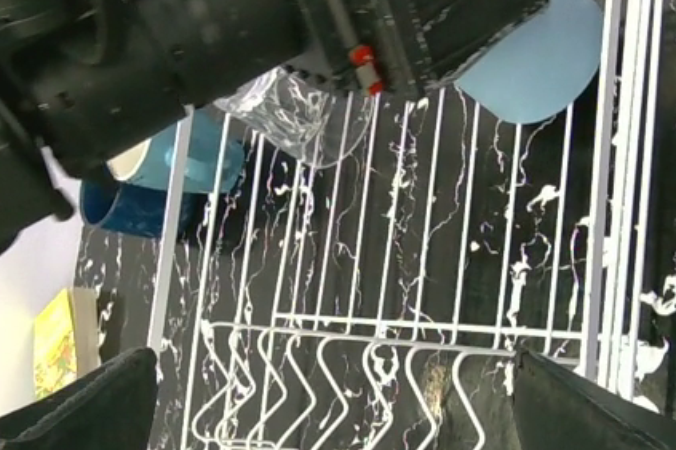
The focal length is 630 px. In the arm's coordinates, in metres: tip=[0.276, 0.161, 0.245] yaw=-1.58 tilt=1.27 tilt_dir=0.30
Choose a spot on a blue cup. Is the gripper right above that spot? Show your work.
Blue cup: pixel (539, 69)
Going straight down, the gripper lands at: (661, 409)
Error right in the image: about -0.014 m
Error up in the image: about 0.166 m
Image right, in the arm's axes = (cos(yaw), sin(yaw)) = (cos(-1.58), sin(-1.58)) = (-0.009, -1.000)
Image up, in the arm's axes = (-sin(yaw), cos(yaw)) = (1.000, -0.009)
Move = error right * image right + error up * image up = -0.014 * (-0.009, -1.000) + 0.166 * (1.000, -0.009) = (0.166, 0.013) m
Goal = tip + move = (0.276, 0.161) + (0.166, 0.013) = (0.442, 0.174) m
Distance to move = sqrt(0.166^2 + 0.013^2) = 0.167 m
Lined up (within 0.02 m)? 0.167 >= 0.02, so no
